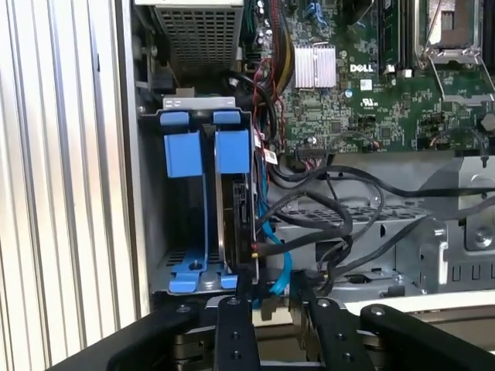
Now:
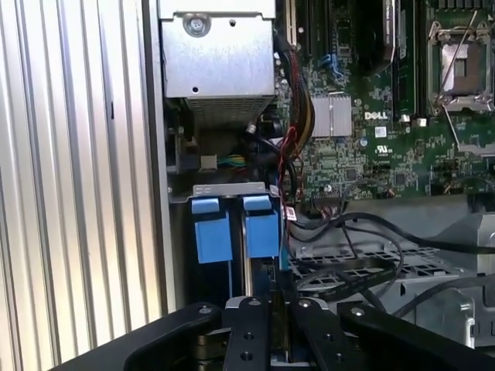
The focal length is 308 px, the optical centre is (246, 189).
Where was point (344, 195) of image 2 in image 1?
[329, 148]
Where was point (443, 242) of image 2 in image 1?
[425, 190]
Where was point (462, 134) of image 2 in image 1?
[450, 88]
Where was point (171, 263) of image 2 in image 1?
[138, 171]
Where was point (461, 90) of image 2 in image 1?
[448, 43]
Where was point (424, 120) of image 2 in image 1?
[409, 71]
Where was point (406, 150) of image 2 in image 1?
[392, 103]
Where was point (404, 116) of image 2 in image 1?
[388, 66]
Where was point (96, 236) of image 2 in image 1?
[81, 186]
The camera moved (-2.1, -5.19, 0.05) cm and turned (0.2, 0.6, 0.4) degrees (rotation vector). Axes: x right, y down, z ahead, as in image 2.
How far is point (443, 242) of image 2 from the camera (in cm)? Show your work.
Same point in image 1: (425, 190)
Lens distortion: small
Without the rotation = (425, 190) rotated by (-0.2, -0.6, -0.4) degrees = (421, 190)
Disparity in y = 190 - 242 = -52 px
Pixels from centre = 190 - 189 = 1 px
Depth = (focal length × move down - pixels from centre × move ahead) / disparity = (308 × (-5.19) - 1 × 0.05) / (-52) = (-1598.52 - 0.05) / (-52) = -1598.57 / (-52) = 30.7 cm
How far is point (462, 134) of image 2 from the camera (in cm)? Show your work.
Same point in image 1: (450, 88)
Lens distortion: small
Without the rotation = (450, 88) rotated by (-0.2, -0.6, -0.4) degrees = (444, 88)
Disparity in y = 88 - 134 = -46 px
Pixels from centre = 88 - 189 = -101 px
Depth = (focal length × move down - pixels from centre × move ahead) / disparity = (308 × (-5.19) - (-101) × 0.05) / (-46) = (-1598.52 - (-5.05)) / (-46) = -1593.47 / (-46) = 34.6 cm
